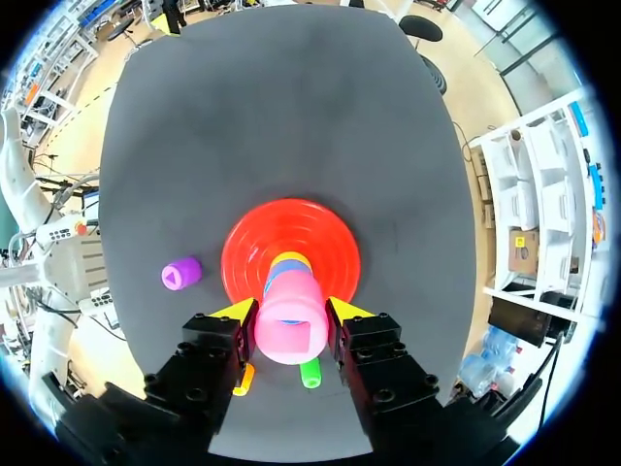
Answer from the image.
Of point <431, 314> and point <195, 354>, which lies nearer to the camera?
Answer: Point <195, 354>
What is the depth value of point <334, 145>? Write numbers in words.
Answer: Twenty-five centimetres
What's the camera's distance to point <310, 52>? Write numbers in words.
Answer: Twenty-five centimetres
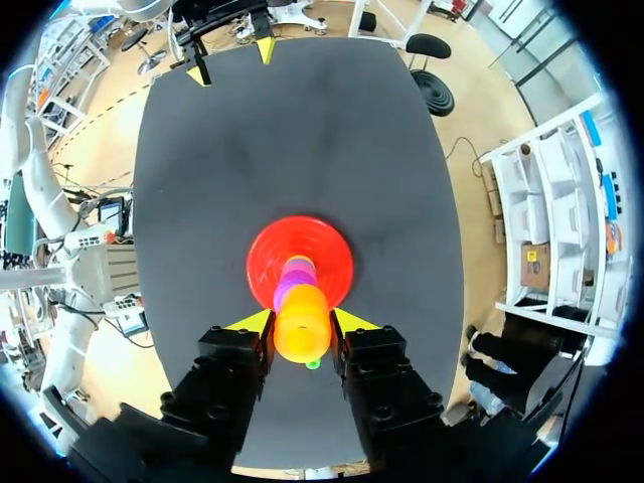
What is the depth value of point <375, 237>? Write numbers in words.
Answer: Thirty-five centimetres
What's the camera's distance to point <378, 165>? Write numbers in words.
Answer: Thirty-five centimetres
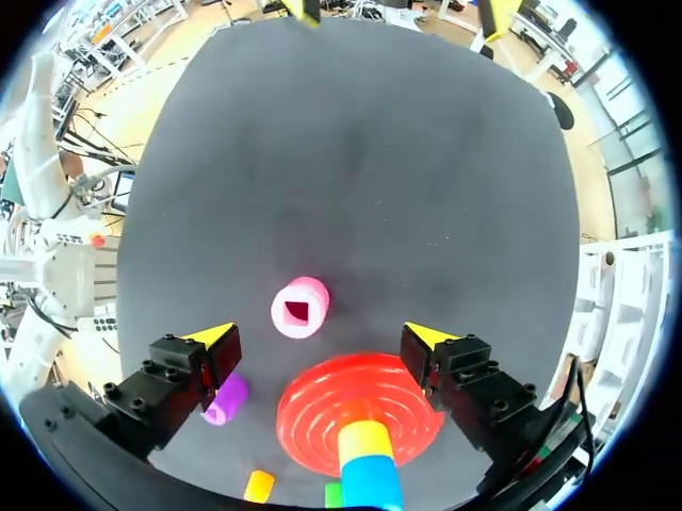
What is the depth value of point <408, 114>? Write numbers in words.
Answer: Nineteen centimetres
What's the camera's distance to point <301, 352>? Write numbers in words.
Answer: Eighteen centimetres
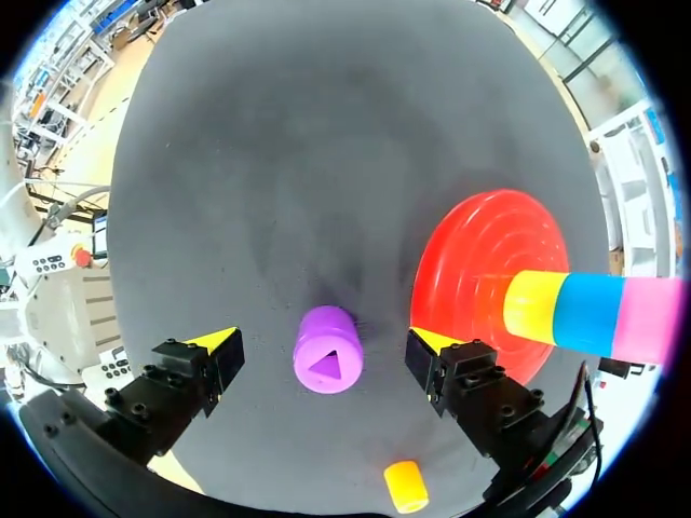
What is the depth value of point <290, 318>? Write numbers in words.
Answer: Fourteen centimetres
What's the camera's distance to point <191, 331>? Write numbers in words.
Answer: Fourteen centimetres
